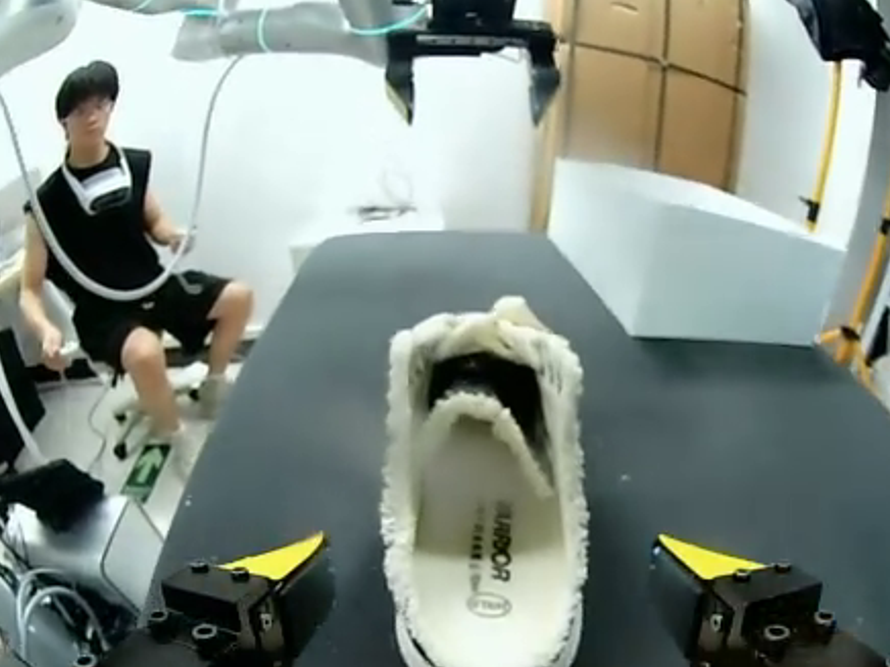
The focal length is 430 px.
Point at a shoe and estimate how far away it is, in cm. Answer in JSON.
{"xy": [484, 502], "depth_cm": 20.5}
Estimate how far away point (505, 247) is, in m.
0.64
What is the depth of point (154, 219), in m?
0.97
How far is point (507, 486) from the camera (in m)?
0.21
